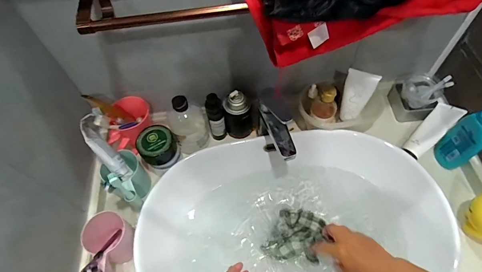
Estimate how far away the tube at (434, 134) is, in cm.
66.2
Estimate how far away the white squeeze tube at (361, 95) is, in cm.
64.0
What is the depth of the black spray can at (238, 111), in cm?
68.9
